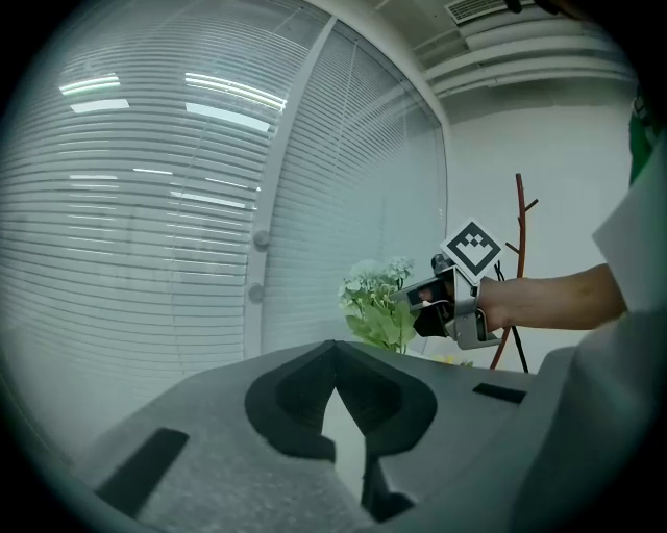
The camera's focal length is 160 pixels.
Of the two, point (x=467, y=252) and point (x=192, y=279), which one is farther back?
point (x=192, y=279)
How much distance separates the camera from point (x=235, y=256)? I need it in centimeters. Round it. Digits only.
28
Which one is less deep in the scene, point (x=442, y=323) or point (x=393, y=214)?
point (x=442, y=323)
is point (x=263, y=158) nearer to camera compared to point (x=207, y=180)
No.
